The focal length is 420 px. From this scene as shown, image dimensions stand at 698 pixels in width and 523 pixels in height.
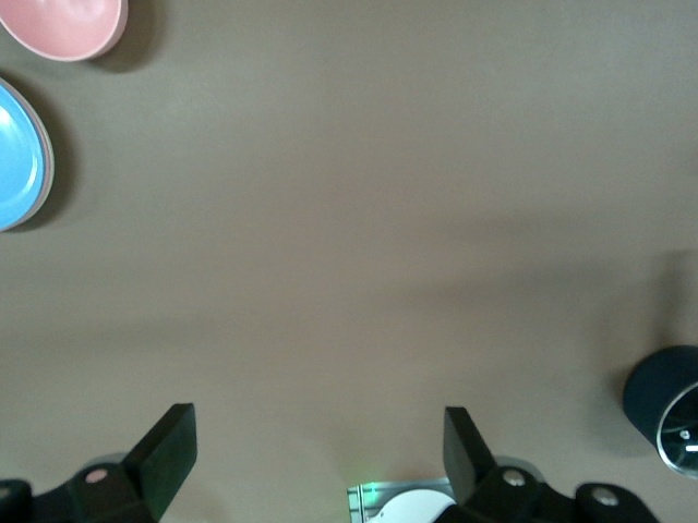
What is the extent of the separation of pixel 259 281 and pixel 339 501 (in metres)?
0.40

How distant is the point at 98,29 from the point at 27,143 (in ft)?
0.53

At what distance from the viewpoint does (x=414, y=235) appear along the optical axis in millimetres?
560

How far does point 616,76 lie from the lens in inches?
20.02

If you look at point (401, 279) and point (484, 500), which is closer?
point (484, 500)

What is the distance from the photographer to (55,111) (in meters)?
0.51

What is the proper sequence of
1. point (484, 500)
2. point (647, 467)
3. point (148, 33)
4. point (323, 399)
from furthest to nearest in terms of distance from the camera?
point (647, 467) > point (323, 399) > point (148, 33) > point (484, 500)

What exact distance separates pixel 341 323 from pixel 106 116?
1.312 ft

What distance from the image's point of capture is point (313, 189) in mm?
540

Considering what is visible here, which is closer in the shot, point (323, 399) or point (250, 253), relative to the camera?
point (250, 253)

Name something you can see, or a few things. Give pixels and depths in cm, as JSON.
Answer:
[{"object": "dark pot", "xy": [665, 409], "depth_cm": 54.1}]

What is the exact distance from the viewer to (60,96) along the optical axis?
0.51 metres

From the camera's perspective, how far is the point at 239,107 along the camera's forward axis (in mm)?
512

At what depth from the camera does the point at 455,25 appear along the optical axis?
1.609 ft

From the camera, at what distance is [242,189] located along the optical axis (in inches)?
21.24

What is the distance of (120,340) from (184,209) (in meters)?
0.22

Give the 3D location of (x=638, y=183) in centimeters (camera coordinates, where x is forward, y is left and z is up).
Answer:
(54.5, -37.4, 10.4)

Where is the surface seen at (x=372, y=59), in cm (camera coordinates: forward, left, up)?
(49.8, -2.4, 24.2)
